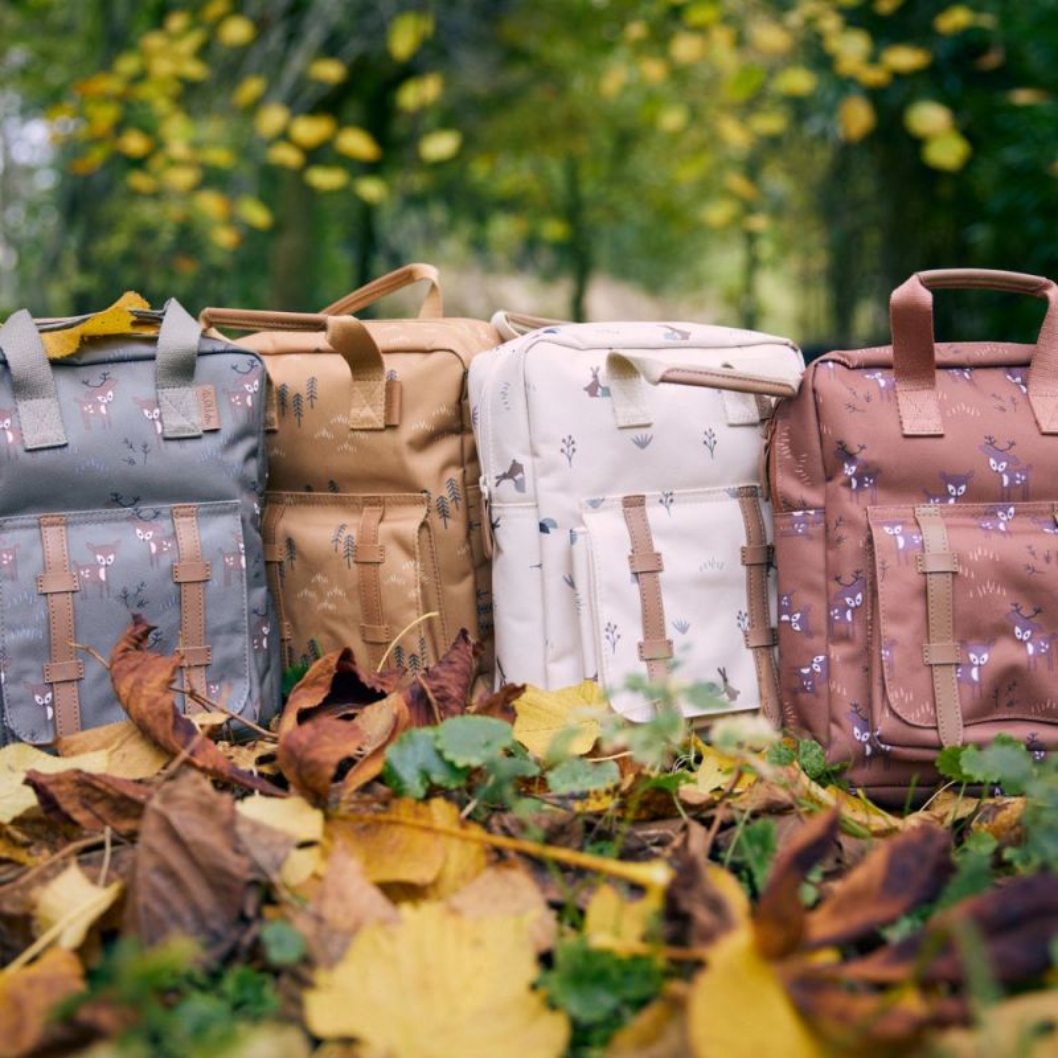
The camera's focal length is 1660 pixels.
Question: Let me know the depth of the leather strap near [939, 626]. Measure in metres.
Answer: Maybe 1.202 m.

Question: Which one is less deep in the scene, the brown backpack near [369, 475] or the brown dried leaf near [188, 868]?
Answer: The brown dried leaf is closest.

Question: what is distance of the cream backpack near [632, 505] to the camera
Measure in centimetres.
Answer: 129.3 cm, roughly.

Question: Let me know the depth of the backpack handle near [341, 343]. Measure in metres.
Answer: 1.296 m.

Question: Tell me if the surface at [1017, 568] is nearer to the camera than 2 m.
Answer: yes

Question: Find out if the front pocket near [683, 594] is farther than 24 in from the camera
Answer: yes

